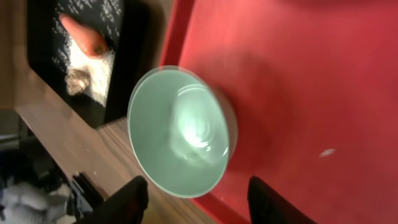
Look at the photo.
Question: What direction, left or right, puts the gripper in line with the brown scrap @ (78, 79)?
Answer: The brown scrap @ (78, 79) lies to the gripper's left.

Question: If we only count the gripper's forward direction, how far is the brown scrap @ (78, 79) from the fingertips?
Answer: The brown scrap @ (78, 79) lies ahead of the gripper tips, along the gripper axis, by 9.5in.

